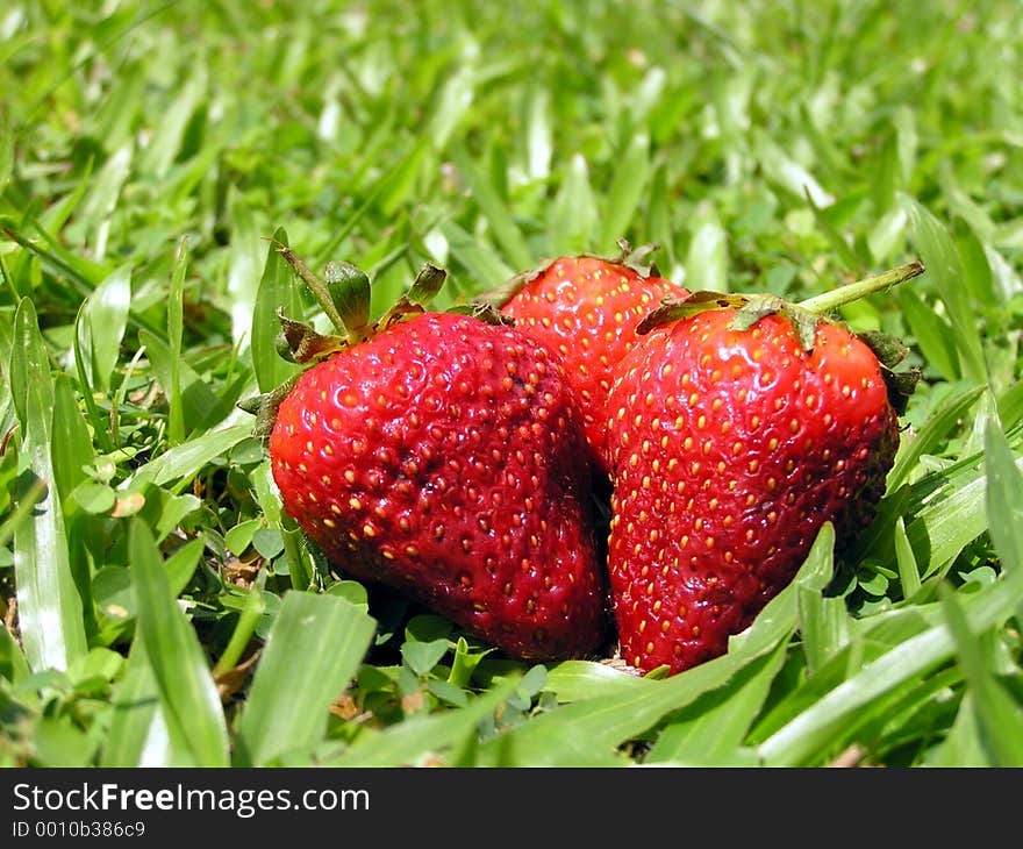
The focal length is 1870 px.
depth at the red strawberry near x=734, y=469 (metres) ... 0.20
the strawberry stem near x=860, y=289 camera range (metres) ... 0.20
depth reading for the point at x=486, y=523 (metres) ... 0.20
